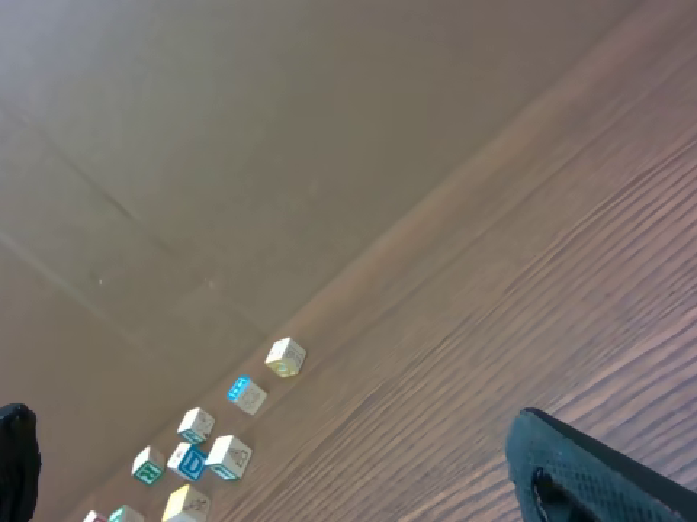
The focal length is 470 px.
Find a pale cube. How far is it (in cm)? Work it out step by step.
Location: (285, 357)
Opposite edges: (276, 373), (296, 343)
Size in the image = √((296 − 276)² + (373 − 343)²) = 36 px
Real size ≈ 4.2 cm
Depth = focal length × real size / size in the image = 470 × 4.2 / 36 = 54.8 cm
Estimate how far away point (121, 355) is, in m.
0.674
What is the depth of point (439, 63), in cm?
55.5
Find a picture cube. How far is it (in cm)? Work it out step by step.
Location: (231, 454)
Opposite edges: (220, 475), (237, 440)
Size in the image = √((237 − 220)² + (475 − 440)²) = 39 px
Real size ≈ 3.7 cm
Depth = focal length × real size / size in the image = 470 × 3.7 / 39 = 44.6 cm
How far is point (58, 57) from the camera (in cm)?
52.6
